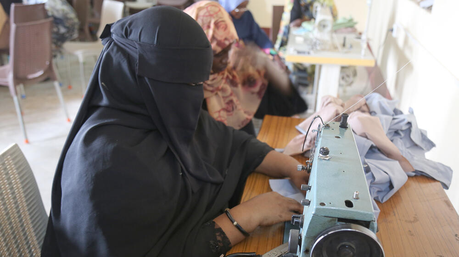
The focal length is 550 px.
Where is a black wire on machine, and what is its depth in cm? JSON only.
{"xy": [309, 128], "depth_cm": 123.0}
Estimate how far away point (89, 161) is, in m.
1.033
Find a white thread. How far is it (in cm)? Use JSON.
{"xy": [368, 93], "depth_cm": 130.8}
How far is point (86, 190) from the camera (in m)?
1.018
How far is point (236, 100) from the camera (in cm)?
189.2
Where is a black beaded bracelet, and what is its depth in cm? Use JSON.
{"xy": [236, 223], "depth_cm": 109.9}
